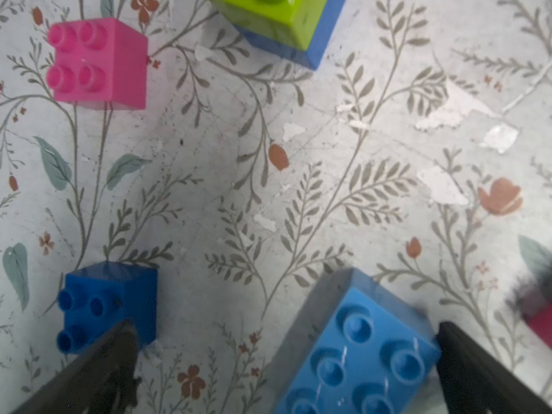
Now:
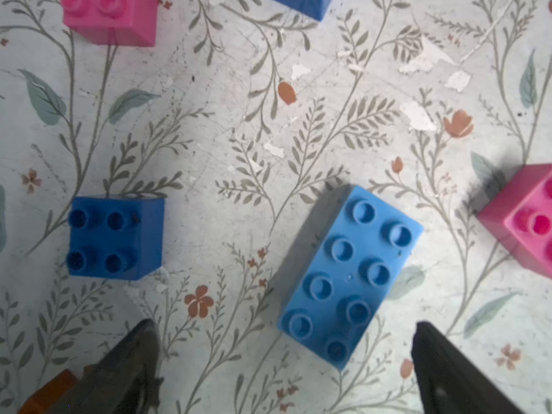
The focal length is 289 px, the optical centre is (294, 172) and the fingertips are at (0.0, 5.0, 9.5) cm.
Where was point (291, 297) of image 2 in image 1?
[278, 406]
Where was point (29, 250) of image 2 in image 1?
[46, 309]
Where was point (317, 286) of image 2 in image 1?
[300, 410]
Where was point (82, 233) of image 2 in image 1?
[72, 312]
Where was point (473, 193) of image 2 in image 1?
[522, 291]
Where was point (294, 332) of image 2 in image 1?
out of view
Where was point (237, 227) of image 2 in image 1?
[227, 306]
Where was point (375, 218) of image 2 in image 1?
[372, 338]
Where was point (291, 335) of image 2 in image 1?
out of view
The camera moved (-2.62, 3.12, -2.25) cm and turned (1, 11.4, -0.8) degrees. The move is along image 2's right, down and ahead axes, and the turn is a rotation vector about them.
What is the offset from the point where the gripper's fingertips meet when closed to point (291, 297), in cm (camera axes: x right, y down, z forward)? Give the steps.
Same point in image 1: (278, 406)
Lens distortion: small
Without the rotation = (278, 406) rotated by (-1, -11.4, 0.8) degrees = (215, 422)
Parallax in y = 422 - 297 = 125 px
Pixels from centre = 422 - 172 = 250 px
Depth = (focal length × move down - pixels from centre × move ahead) / parallax = (289 × 3.12 - 250 × (-2.25)) / 125 = (901.68 - (-562.5)) / 125 = 1464.18 / 125 = 11.7 cm
Right of the camera ≈ -0.1 cm
Down from the camera ≈ 4.7 cm
Offset = (right, down, depth) - fingertips = (-0.1, 4.7, 11.7) - (0.0, 5.0, 9.5) = (-0.1, -0.3, 2.2) cm
Between the fingers? no
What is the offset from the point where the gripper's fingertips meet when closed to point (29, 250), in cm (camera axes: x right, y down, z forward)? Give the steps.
Same point in image 1: (46, 309)
Lens distortion: small
Without the rotation = (46, 309) rotated by (-1, -11.4, 0.8) degrees = (-83, 344)
Parallax in x = -83 - 29 = -112 px
Pixels from centre = -83 - 294 = -377 px
Depth = (focal length × move right - pixels from centre × move ahead) / parallax = (289 × (-2.62) - (-377) × (-2.25)) / (-112) = (-757.18 - 848.25) / (-112) = -1605.43 / (-112) = 14.3 cm
Right of the camera ≈ -13.1 cm
Down from the camera ≈ 3.6 cm
Offset = (right, down, depth) - fingertips = (-13.1, 3.6, 14.3) - (0.0, 5.0, 9.5) = (-13.1, -1.4, 4.8) cm
Between the fingers? no
